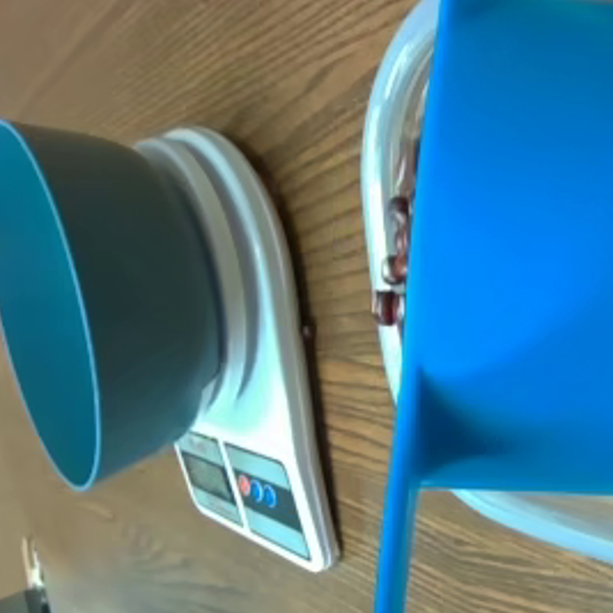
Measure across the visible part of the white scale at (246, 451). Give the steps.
Real size ~ 21.8 cm
Opposite edges: (196, 129), (264, 548)
Size in pixels = sqrt((264 - 196)**2 + (548 - 129)**2) = 424 px
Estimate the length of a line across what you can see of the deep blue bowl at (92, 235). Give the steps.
Real size ~ 13.8 cm
Opposite edges: (63, 132), (148, 456)
Size in pixels = sqrt((148 - 63)**2 + (456 - 132)**2) = 335 px
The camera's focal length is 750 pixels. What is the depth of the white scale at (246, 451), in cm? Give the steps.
Distance = focal length * real size / size in pixels = 750 * 21.8 / 424 = 38.6 cm
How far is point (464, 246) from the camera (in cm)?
9.8
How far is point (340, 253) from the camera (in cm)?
31.9
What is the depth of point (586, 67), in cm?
10.3
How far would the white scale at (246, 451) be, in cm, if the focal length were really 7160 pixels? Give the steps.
Distance = focal length * real size / size in pixels = 7160 * 21.8 / 424 = 368.1 cm
